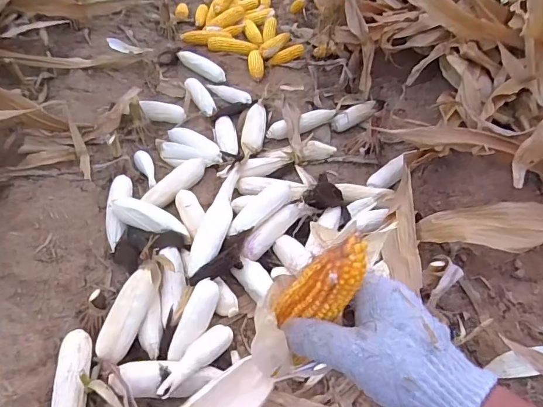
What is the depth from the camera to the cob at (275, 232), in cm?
99.5
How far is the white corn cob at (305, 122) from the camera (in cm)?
127.9
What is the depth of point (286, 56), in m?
1.542
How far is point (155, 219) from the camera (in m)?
0.951
